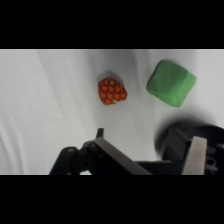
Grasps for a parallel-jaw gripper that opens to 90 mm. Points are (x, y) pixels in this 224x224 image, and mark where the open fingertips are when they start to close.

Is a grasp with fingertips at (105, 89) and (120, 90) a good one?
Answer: No

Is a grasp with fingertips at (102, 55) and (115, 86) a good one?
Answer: No

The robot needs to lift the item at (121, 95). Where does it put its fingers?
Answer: [[94, 88], [131, 91]]

